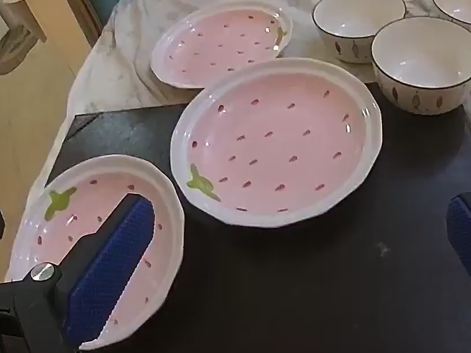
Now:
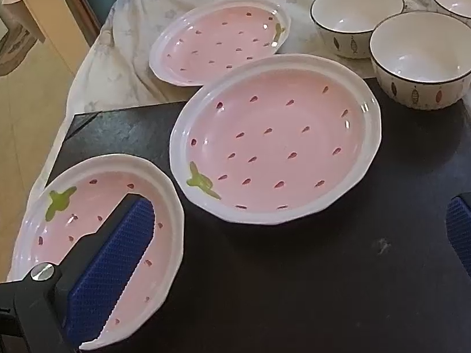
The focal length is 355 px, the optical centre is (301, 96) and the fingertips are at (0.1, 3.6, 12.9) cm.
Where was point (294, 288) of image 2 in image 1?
[296, 291]
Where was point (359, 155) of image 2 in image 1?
[359, 160]
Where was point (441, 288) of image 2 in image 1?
[444, 294]
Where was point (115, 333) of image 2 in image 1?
[114, 333]
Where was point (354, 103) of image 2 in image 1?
[355, 107]
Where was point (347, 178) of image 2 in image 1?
[347, 182]
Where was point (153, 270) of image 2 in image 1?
[153, 271]
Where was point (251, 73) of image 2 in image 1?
[252, 76]
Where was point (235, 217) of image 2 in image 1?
[235, 220]
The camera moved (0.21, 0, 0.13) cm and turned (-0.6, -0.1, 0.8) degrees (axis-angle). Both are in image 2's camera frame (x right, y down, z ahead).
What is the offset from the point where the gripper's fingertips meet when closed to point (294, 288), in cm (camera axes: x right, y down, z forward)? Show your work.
In image 1: (296, 291)
Lens distortion: too large to triangulate
Depth ~ 23.9 cm
Right of the camera ~ -0.5 cm
Down from the camera ~ 14.5 cm
From the fingertips = (right, down, depth) - fingertips = (-0.5, 14.5, 23.9) - (0.1, 3.6, 12.9) = (-0.6, 10.9, 11.0) cm
Between the fingers? no
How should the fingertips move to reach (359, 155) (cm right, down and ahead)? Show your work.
In image 1: (359, 160)
Lens distortion: small
Without the rotation = (359, 160) rotated by (0.6, 0.1, -0.8) degrees = (360, 155)
Parallax in x = 360 - 359 = 1 px, too small to triangulate
Depth ~ 29.1 cm
Right of the camera ~ 4.9 cm
Down from the camera ~ 5.0 cm
From the fingertips = (right, down, depth) - fingertips = (4.9, 5.0, 29.1) - (0.1, 3.6, 12.9) = (4.8, 1.4, 16.2) cm
Between the fingers? no
